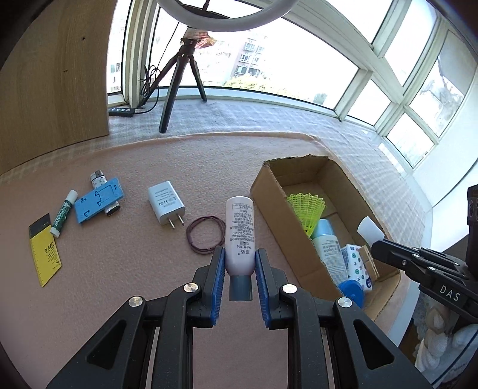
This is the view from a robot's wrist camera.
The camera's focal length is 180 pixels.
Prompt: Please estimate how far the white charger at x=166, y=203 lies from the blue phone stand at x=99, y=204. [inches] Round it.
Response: About 4 inches.

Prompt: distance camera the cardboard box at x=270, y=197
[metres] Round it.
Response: 0.24 metres.

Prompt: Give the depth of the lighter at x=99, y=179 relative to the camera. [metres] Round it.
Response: Its depth is about 0.21 metres.

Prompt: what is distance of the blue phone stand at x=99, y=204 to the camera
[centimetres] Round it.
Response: 19 centimetres, roughly.

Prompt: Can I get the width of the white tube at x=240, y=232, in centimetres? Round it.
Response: Approximately 2 centimetres.

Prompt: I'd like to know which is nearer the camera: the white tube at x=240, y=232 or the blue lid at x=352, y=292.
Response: The white tube is closer.

